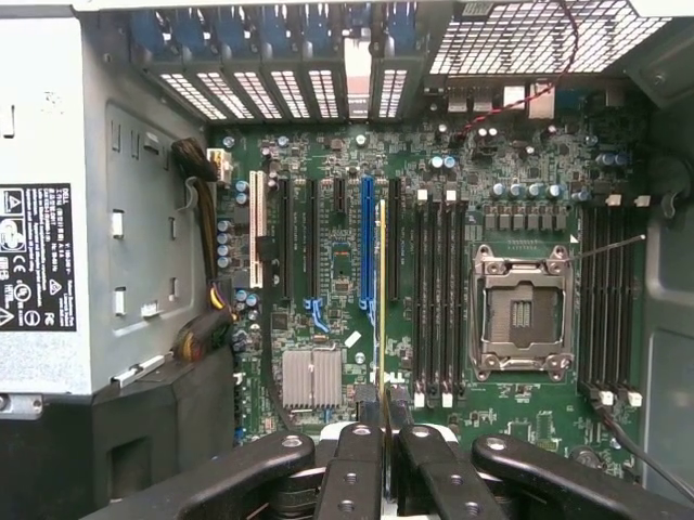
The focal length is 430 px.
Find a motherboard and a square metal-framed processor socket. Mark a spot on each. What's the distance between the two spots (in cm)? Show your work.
Motherboard: at (457, 268), depth: about 31.8 cm
Square metal-framed processor socket: at (522, 297), depth: about 31.7 cm
Offset in the image plane: about 5.3 cm
Depth offset = 31.8 - 31.7 = 0.1 cm
Straight-line distance = sqrt(offset in the image plane^2 + depth offset^2) = sqrt(5.3^2 + 0.1^2) = 5.3 cm
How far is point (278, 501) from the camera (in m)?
0.095
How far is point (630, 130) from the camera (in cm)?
31.1
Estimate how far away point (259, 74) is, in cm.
22.9
